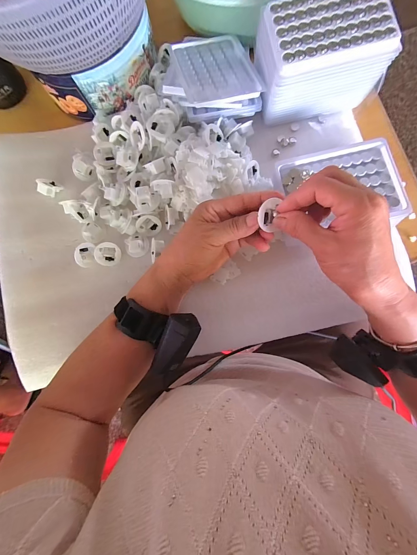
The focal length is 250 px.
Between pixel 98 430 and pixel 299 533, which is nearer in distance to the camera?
pixel 299 533

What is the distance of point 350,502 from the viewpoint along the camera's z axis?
162mm

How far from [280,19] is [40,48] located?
275mm

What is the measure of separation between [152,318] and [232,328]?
106 mm

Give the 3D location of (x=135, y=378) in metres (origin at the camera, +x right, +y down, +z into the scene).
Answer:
(-0.088, 0.122, 0.299)

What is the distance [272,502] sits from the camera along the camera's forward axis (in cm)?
15.7

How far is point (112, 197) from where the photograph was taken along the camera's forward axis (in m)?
0.32

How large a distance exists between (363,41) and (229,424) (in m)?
0.39

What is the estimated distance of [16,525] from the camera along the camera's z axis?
0.15m

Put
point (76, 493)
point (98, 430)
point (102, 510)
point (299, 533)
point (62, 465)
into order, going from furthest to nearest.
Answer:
1. point (98, 430)
2. point (62, 465)
3. point (76, 493)
4. point (102, 510)
5. point (299, 533)

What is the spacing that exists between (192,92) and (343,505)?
0.41 metres

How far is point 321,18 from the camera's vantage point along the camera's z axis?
26.3 cm

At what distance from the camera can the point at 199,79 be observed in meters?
0.31

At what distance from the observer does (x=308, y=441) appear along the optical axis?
7.77 inches

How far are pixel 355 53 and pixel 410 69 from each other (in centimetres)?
133.7

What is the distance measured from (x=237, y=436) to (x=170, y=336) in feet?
0.37

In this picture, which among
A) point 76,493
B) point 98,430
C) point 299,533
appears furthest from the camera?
point 98,430

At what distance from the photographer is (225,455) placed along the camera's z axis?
0.575ft

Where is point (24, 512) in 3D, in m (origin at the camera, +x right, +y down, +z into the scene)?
(-0.121, 0.155, 0.163)

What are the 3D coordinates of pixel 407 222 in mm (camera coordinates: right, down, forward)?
(257, -71, 320)

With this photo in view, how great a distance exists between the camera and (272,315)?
0.32 meters

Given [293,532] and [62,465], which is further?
[62,465]

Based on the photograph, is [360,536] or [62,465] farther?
[62,465]
